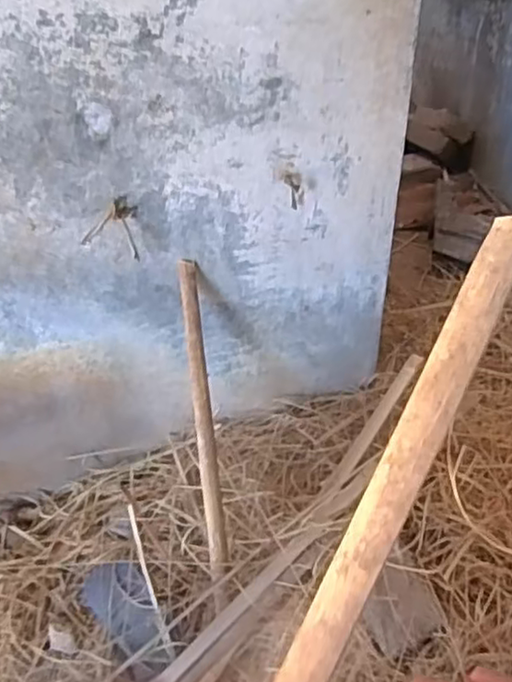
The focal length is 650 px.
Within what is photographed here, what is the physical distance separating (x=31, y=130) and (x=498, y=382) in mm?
960

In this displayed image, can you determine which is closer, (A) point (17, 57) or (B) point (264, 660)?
(A) point (17, 57)

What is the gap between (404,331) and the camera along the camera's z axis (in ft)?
4.66

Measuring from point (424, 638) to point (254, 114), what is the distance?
0.75 m

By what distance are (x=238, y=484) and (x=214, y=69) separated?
66.2 centimetres

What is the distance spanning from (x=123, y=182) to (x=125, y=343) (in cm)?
28.1

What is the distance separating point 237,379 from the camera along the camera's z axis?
114.8cm

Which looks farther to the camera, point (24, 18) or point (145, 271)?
point (145, 271)

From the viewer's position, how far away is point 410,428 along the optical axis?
280 millimetres

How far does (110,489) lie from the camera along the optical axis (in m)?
1.16

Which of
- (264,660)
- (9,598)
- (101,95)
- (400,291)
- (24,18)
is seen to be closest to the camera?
(24,18)

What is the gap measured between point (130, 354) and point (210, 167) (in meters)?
0.34

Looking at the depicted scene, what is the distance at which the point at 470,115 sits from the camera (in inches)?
72.14

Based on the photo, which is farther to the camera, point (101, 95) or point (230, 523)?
point (230, 523)

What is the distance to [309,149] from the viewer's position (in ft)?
2.93

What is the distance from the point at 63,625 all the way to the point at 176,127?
2.485 feet

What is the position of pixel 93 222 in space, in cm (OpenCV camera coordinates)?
(-21.5, -15.8, 86.3)

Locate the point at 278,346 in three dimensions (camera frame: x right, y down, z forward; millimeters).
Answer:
(40, 9, 1134)

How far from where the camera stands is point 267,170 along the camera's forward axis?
0.89m

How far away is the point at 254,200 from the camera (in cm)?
91.7

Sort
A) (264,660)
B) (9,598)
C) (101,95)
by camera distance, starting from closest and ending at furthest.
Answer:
(101,95), (264,660), (9,598)

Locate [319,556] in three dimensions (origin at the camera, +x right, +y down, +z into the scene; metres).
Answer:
(0.093, 0.315, 0.963)

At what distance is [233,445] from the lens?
118.5 cm
